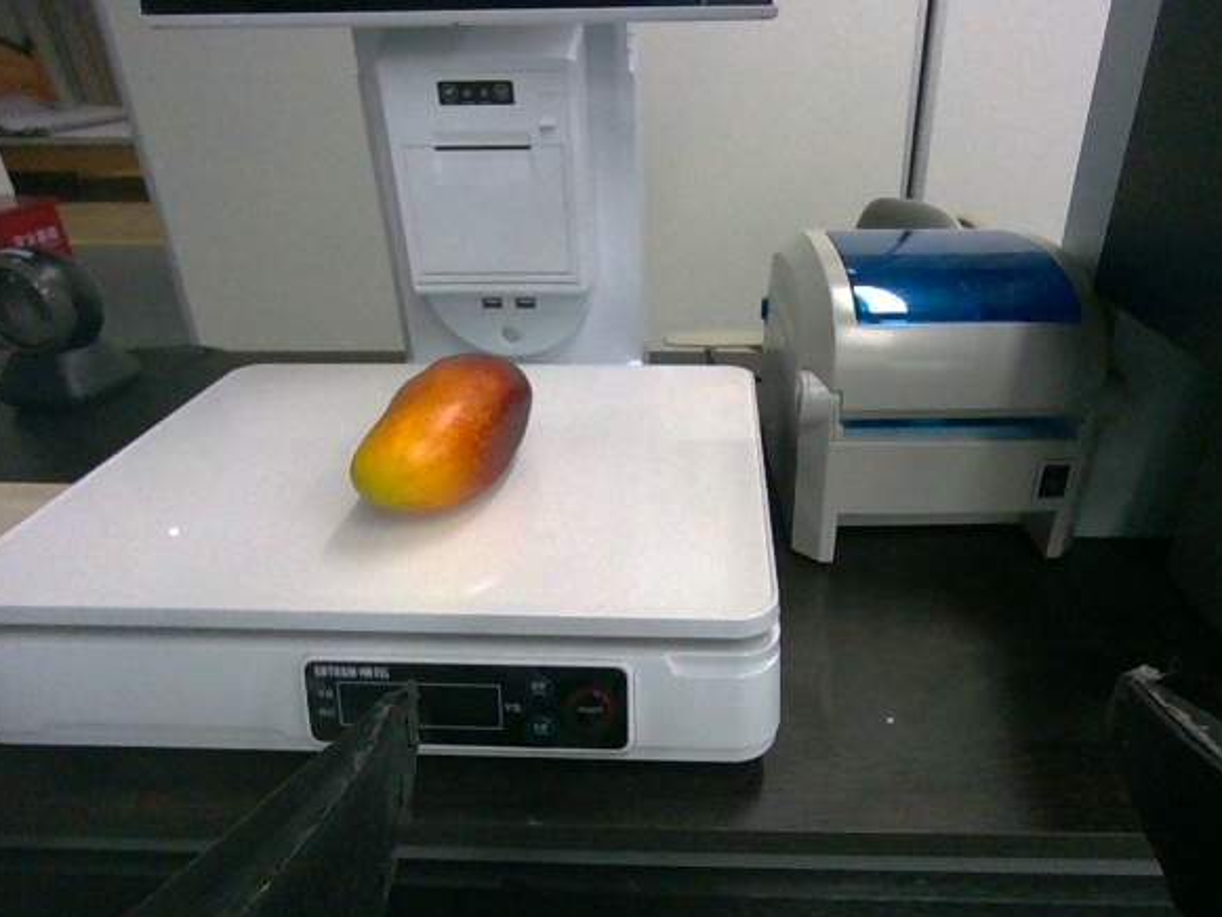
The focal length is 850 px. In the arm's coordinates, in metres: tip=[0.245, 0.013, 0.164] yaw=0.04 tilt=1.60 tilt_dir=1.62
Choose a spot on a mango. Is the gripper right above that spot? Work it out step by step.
Mango: at (444, 436)
Going straight down, the gripper lands: below the picture
Gap right in the picture ≈ -0.115 m
Gap up in the picture ≈ 0.269 m
Picture right, in the arm's axes = (cos(yaw), sin(yaw)) = (cos(0.04), sin(0.04)) = (0.999, 0.040)
Picture up, in the arm's axes = (-sin(yaw), cos(yaw)) = (-0.040, 0.999)
Move = gap right × picture right + gap up × picture up = -0.115 × (0.999, 0.040) + 0.269 × (-0.040, 0.999) = (-0.126, 0.264) m
Goal = tip + move = (0.245, 0.013) + (-0.126, 0.264) = (0.119, 0.277) m
Distance to move = √((-0.126)² + 0.264²) = 0.293 m
Lined up (within 0.02 m)? 0.293 ≥ 0.02, so no
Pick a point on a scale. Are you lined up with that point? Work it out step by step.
Scale: at (621, 516)
Going straight down, the gripper lands: below the picture
Gap right in the picture ≈ -0.039 m
Gap up in the picture ≈ 0.275 m
Picture right, in the arm's axes = (cos(yaw), sin(yaw)) = (cos(0.04), sin(0.04)) = (0.999, 0.040)
Picture up, in the arm's axes = (-sin(yaw), cos(yaw)) = (-0.040, 0.999)
Move = gap right × picture right + gap up × picture up = -0.039 × (0.999, 0.040) + 0.275 × (-0.040, 0.999) = (-0.050, 0.273) m
Goal = tip + move = (0.245, 0.013) + (-0.050, 0.273) = (0.195, 0.286) m
Distance to move = √((-0.050)² + 0.273²) = 0.278 m
Lined up (within 0.02 m)? 0.278 ≥ 0.02, so no
